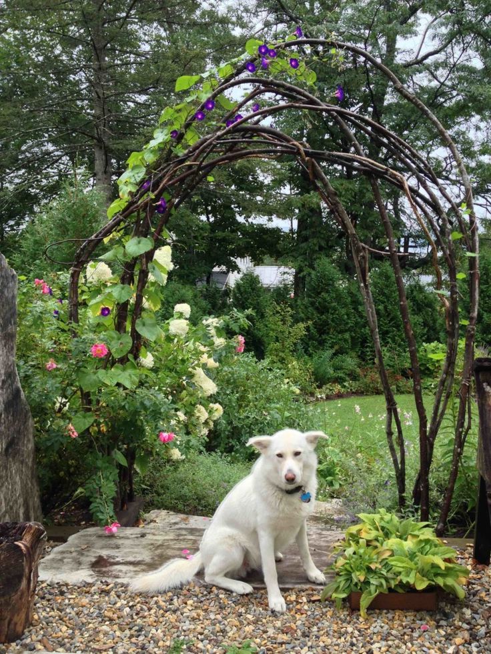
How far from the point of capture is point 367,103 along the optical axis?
55.4ft

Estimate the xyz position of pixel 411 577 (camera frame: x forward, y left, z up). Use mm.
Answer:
(2740, -730, -1102)

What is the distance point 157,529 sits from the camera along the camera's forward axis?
13.4 ft

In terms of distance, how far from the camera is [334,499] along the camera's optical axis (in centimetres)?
538

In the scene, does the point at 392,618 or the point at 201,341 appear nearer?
the point at 392,618

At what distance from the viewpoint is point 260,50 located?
3455mm

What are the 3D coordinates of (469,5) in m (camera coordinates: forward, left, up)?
(15.82, -5.71, 8.19)

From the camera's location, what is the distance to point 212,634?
2682 mm

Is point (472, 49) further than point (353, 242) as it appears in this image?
Yes

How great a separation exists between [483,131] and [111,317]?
16307 mm

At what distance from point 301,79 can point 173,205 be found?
109 cm

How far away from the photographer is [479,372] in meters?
2.52

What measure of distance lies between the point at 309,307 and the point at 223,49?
7.23 meters

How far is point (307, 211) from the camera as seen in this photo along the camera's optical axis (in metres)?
16.8

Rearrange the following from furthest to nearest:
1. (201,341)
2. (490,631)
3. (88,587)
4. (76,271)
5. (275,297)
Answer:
(275,297) > (201,341) > (76,271) > (88,587) > (490,631)

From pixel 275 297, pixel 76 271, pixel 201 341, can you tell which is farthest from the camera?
pixel 275 297

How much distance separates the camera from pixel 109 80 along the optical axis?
51.1 ft

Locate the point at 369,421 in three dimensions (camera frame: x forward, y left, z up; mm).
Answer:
(8547, -1699, -1301)

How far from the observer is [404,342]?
46.7 feet

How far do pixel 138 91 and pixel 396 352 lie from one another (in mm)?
8971

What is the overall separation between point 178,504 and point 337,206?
2781mm

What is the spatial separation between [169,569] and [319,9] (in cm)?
1813

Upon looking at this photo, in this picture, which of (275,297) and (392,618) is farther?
(275,297)
